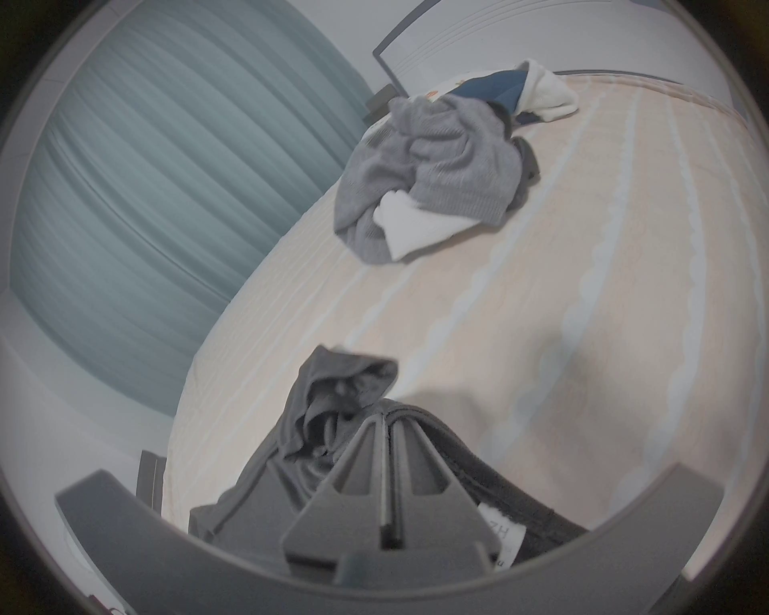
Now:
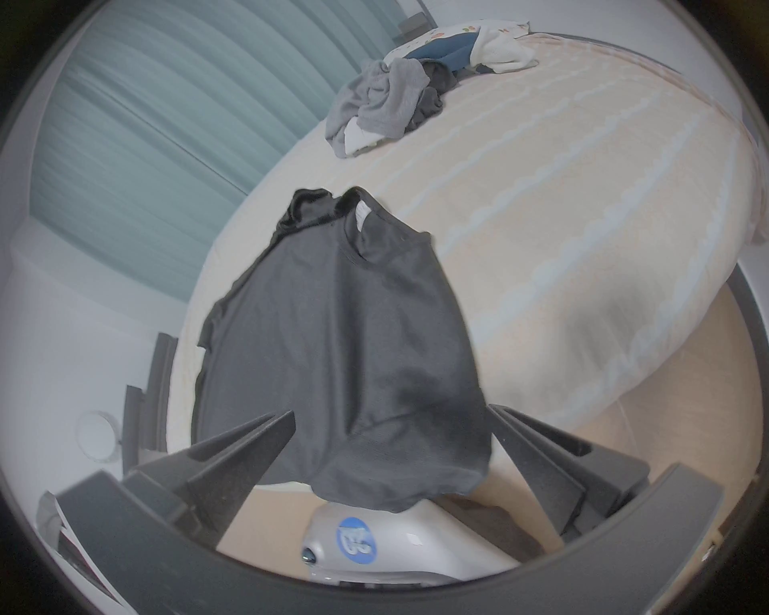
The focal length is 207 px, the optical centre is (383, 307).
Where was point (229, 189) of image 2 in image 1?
[209, 295]
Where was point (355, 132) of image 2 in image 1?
[407, 218]
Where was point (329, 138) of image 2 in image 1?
[342, 231]
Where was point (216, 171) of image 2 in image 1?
[194, 275]
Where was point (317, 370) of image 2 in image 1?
out of view
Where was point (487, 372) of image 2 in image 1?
out of view
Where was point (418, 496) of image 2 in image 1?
out of view
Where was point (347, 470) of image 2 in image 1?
out of view
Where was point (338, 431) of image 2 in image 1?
out of view
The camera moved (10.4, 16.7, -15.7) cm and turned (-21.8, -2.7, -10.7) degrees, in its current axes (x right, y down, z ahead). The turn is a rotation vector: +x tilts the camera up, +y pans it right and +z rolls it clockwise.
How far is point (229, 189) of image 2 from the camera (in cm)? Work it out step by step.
In image 1: (209, 295)
Lens distortion: too large to triangulate
Depth: about 123.6 cm
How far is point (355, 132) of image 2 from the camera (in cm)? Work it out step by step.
In image 1: (407, 218)
Lens distortion: too large to triangulate
Depth: about 30.5 cm
